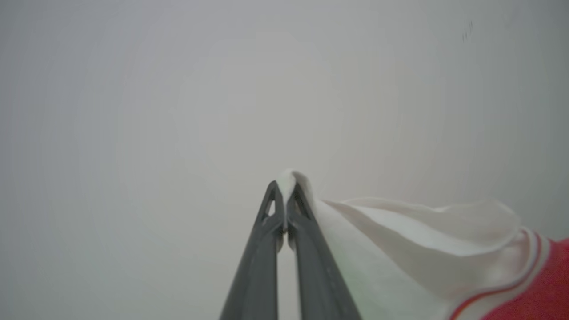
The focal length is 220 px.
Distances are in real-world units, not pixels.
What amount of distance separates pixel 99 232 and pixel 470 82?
30.19 inches

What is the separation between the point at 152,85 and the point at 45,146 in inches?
9.09

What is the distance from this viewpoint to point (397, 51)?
1.406ft

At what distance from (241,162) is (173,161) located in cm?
12.4

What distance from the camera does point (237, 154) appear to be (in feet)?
1.356

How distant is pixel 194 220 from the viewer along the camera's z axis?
1.330ft

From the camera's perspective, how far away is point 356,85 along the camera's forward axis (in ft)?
1.403

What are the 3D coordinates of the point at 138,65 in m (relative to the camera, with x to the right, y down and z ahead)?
(-0.266, -0.161, 0.400)

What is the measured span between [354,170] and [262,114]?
0.211 meters

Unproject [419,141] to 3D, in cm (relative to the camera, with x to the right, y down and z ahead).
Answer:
(27.5, -2.2, 43.3)

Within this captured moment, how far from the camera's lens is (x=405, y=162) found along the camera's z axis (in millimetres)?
435

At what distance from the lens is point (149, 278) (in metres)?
0.392

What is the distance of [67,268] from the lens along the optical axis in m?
0.384

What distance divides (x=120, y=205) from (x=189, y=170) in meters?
0.140

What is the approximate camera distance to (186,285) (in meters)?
0.400

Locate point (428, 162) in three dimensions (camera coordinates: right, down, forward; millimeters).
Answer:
(294, 21, 433)

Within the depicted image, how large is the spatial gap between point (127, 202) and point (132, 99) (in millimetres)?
188

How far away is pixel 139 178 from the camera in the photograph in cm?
40.1
